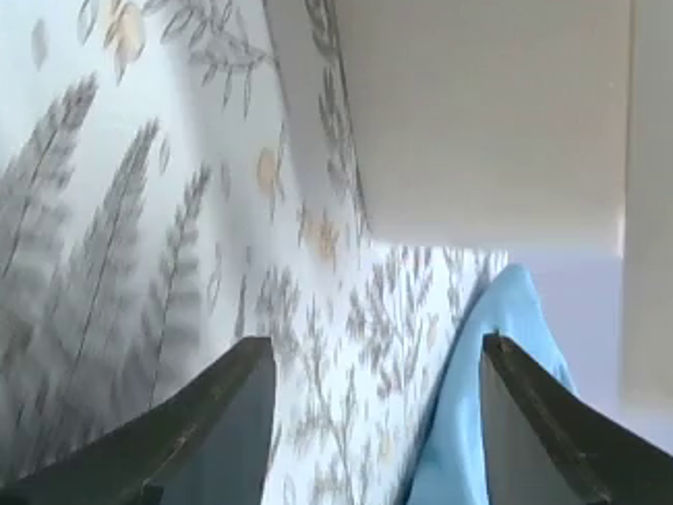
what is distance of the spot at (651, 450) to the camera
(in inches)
Approx. 3.5 in
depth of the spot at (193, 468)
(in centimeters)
Approx. 9.0 cm
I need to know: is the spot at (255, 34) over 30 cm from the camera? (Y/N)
N
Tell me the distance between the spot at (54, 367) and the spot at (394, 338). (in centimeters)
Approx. 17.8 cm
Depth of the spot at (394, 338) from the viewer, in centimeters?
Approx. 28.8 cm
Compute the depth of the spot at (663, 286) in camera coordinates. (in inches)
Approx. 6.2 in
